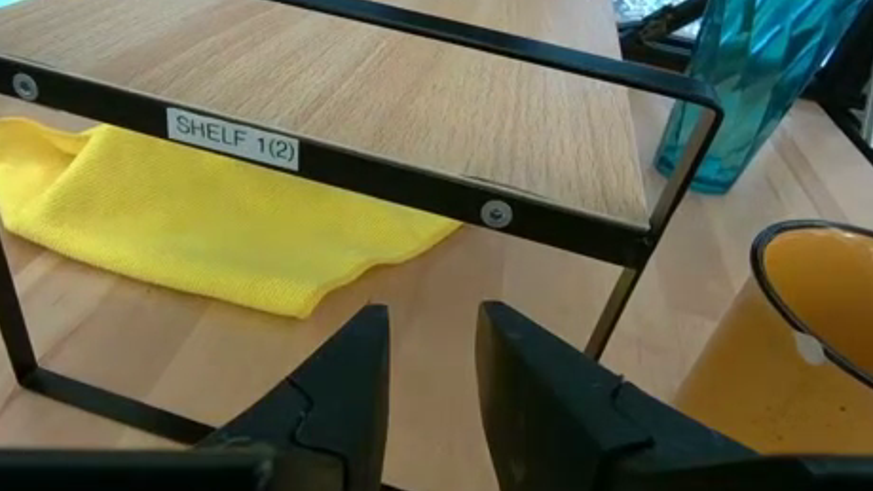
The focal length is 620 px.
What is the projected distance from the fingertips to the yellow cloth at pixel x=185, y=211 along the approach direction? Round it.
The forward offset of the yellow cloth at pixel x=185, y=211 from the gripper's fingertips along the gripper's axis is 21 cm.
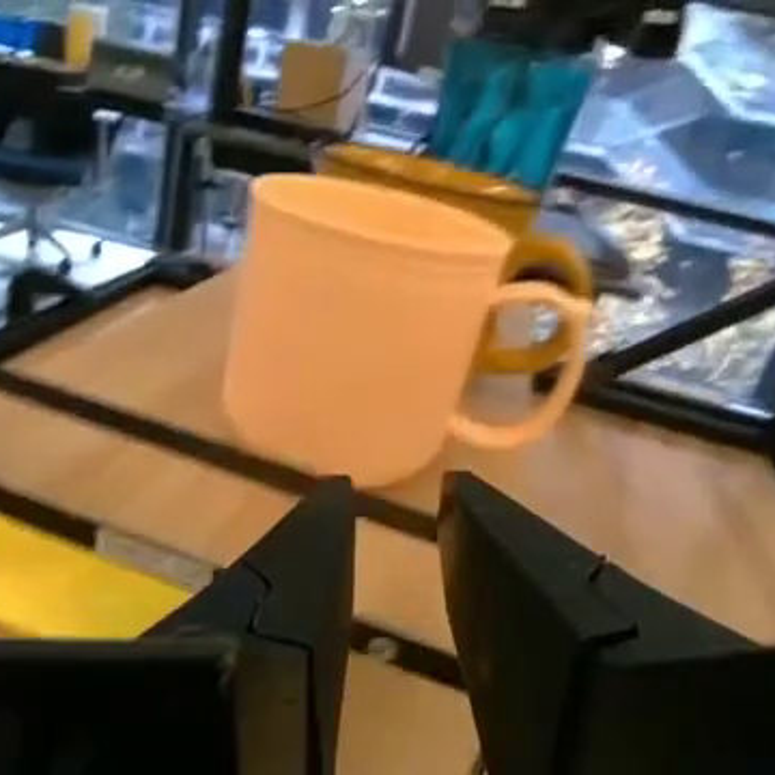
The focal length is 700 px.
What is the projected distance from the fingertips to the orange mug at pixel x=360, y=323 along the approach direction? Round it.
The forward offset of the orange mug at pixel x=360, y=323 from the gripper's fingertips along the gripper's axis is 10 cm.
